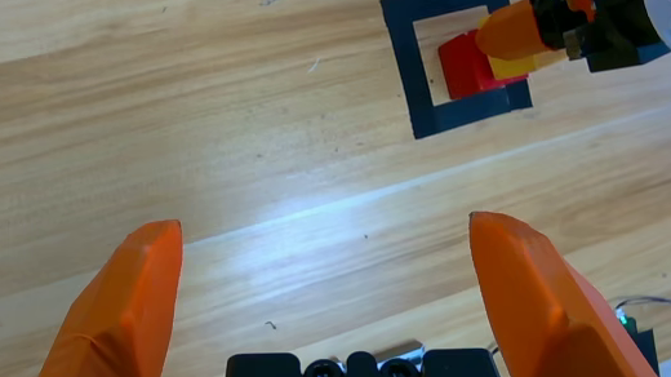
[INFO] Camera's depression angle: 73°
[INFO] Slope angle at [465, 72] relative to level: 89°
